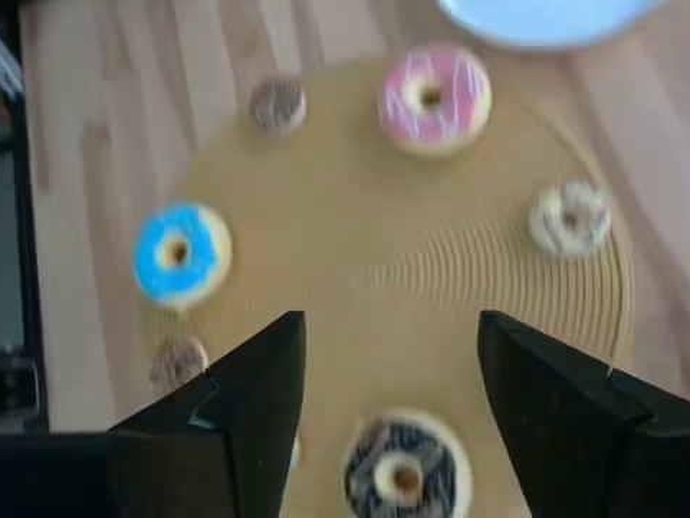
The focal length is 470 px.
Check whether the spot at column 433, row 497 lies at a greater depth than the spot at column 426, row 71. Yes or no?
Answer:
No
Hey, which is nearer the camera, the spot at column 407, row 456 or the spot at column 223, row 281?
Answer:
spot at column 407, row 456
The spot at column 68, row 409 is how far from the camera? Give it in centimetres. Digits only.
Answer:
40.1
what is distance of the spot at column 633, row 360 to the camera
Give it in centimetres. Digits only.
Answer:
28.8
